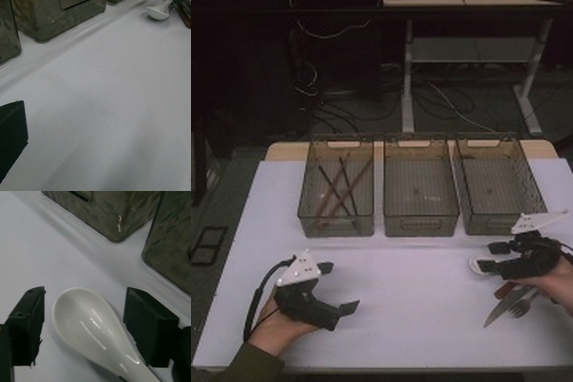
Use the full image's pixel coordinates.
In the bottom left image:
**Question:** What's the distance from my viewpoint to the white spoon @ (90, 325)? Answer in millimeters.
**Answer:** 138 mm

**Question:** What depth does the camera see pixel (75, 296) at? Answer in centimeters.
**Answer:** 15 cm

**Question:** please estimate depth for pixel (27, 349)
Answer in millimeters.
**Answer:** 64 mm

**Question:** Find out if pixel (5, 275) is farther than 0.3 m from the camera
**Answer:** no

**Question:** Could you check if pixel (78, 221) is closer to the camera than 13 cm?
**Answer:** no

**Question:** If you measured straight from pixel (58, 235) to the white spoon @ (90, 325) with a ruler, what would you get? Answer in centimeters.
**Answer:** 11 cm

